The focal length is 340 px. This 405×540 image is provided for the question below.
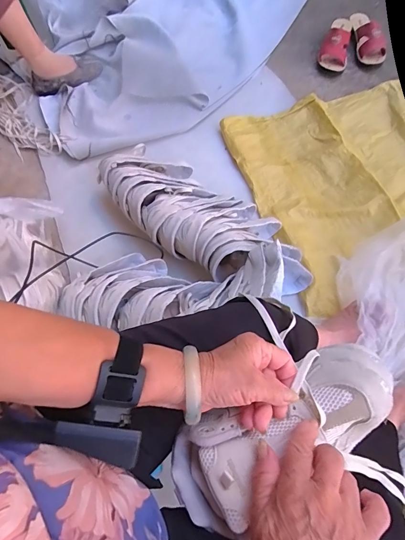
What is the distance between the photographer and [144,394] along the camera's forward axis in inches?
10.75

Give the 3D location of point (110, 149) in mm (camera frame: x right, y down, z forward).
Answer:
(-265, -346, 977)

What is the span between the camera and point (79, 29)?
1131 mm

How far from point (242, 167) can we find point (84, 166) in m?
0.450

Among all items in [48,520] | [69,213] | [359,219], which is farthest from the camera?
[69,213]

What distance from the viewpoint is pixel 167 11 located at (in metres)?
1.185

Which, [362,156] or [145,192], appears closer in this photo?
[145,192]

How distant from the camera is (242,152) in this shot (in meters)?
0.918

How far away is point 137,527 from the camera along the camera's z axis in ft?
1.026

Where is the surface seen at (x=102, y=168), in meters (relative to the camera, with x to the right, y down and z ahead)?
(-0.244, -0.248, 0.829)

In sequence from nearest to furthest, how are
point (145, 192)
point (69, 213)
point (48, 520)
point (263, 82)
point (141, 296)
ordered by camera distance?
1. point (48, 520)
2. point (141, 296)
3. point (145, 192)
4. point (69, 213)
5. point (263, 82)

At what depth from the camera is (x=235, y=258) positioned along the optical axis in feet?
2.619

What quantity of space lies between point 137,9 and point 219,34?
0.309 metres

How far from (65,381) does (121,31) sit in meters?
1.191

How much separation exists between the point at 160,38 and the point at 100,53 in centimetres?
20.2

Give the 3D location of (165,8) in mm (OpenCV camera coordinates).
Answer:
(-129, -911, 1182)

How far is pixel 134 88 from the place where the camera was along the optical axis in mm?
1023

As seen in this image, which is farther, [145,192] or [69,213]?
[69,213]

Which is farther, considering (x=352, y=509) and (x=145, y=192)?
(x=145, y=192)

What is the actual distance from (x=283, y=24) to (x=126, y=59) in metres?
0.570

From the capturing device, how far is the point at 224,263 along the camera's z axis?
0.809 m

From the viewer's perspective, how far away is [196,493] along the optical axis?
1.110ft
